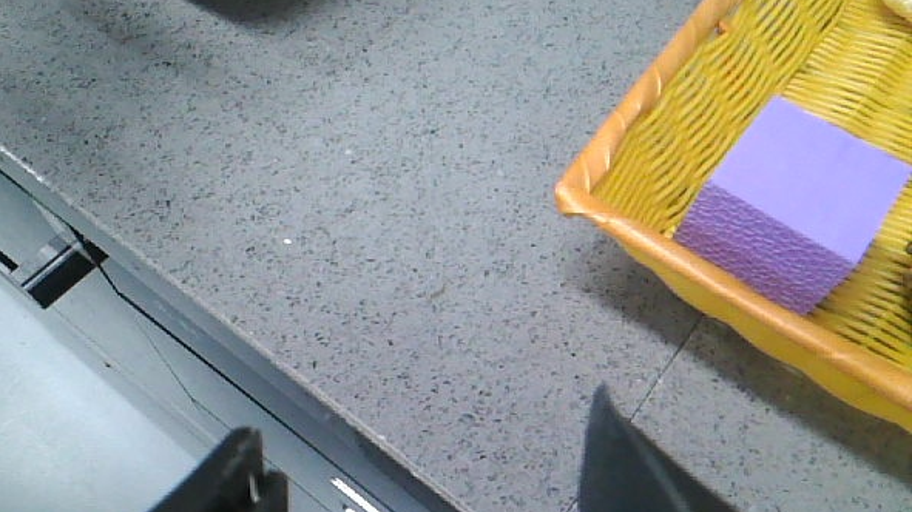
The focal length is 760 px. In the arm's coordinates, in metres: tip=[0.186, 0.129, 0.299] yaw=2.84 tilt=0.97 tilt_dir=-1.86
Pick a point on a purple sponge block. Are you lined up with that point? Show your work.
Purple sponge block: pixel (800, 195)
Going straight down, the gripper lands: below the image
Error right in the image ≈ 0.139 m
Error up in the image ≈ 0.146 m
Image right, in the arm's axes = (cos(yaw), sin(yaw)) = (cos(2.84), sin(2.84)) = (-0.955, 0.297)
Image up, in the arm's axes = (-sin(yaw), cos(yaw)) = (-0.297, -0.955)
Move = error right * image right + error up * image up = 0.139 * (-0.955, 0.297) + 0.146 * (-0.297, -0.955) = (-0.176, -0.098) m
Target = tip + move = (0.186, 0.129) + (-0.176, -0.098) = (0.010, 0.031) m
Distance to move = sqrt((-0.176)^2 + (-0.098)^2) = 0.201 m
Lined up (within 0.02 m)? 0.201 >= 0.02, so no
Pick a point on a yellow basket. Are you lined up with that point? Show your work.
Yellow basket: pixel (797, 25)
Going straight down, the gripper lands: below the image
Error right in the image ≈ 0.196 m
Error up in the image ≈ 0.296 m
Image right, in the arm's axes = (cos(yaw), sin(yaw)) = (cos(2.84), sin(2.84)) = (-0.955, 0.297)
Image up, in the arm's axes = (-sin(yaw), cos(yaw)) = (-0.297, -0.955)
Move = error right * image right + error up * image up = 0.196 * (-0.955, 0.297) + 0.296 * (-0.297, -0.955) = (-0.275, -0.224) m
Target = tip + move = (0.186, 0.129) + (-0.275, -0.224) = (-0.089, -0.095) m
Distance to move = sqrt((-0.275)^2 + (-0.224)^2) = 0.355 m
Lined up (within 0.02 m)? 0.355 >= 0.02, so no
